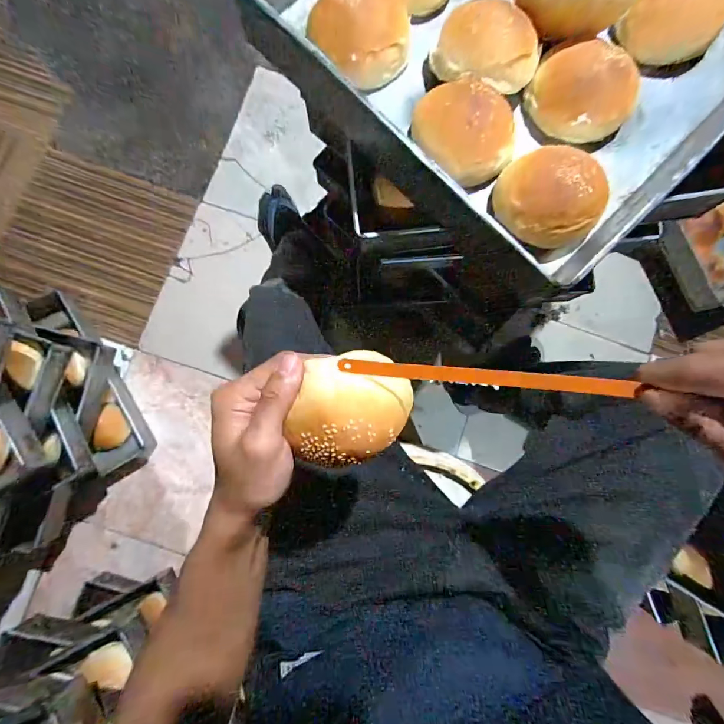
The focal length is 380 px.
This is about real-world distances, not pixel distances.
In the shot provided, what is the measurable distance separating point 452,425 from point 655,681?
32.32 inches

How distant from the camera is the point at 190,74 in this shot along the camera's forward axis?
0.972 m

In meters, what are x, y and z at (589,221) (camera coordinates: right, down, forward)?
(0.207, -0.128, 0.343)

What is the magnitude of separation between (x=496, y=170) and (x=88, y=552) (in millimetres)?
1059

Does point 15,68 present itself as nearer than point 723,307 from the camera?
No

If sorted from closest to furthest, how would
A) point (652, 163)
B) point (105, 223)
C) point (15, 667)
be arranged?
point (652, 163)
point (15, 667)
point (105, 223)

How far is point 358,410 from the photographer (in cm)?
23.2

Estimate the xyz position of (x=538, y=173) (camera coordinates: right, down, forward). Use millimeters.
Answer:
(157, -168, 336)

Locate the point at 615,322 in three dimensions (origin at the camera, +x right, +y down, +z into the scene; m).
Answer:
(0.669, -0.103, 0.993)

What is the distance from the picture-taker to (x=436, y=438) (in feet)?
3.016

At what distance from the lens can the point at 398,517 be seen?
1.458 ft

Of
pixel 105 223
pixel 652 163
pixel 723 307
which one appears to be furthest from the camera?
pixel 105 223

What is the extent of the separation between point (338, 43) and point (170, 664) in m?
0.555

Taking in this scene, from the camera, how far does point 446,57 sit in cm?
35.6

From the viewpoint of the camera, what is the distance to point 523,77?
36.3 centimetres

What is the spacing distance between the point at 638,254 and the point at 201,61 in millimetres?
1237

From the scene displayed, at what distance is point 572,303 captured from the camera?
3.181ft

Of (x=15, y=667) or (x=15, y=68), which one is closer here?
(x=15, y=667)

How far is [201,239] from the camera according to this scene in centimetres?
93.3

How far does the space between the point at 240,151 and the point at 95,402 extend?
27.95 inches

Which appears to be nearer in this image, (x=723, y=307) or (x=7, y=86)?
(x=723, y=307)

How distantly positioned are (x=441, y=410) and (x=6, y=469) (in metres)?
0.829

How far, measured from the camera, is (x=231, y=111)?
3.401 feet
